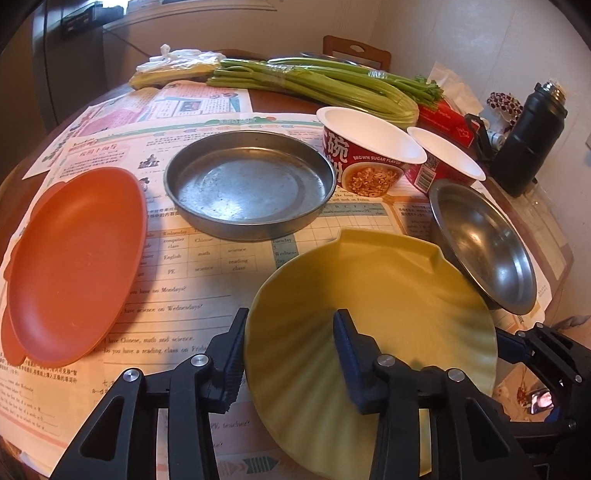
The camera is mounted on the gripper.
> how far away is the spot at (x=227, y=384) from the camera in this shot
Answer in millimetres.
The spot at (x=227, y=384) sits about 69 mm away.
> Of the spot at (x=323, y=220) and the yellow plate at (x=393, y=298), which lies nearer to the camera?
The yellow plate at (x=393, y=298) is closer.
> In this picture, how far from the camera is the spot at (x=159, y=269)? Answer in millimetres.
I'd estimate 136 mm.
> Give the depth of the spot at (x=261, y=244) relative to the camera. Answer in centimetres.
It's 15.9 cm away.
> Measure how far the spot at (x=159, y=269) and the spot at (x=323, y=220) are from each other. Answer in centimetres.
Around 12.2 cm.
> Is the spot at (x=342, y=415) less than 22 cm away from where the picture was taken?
yes
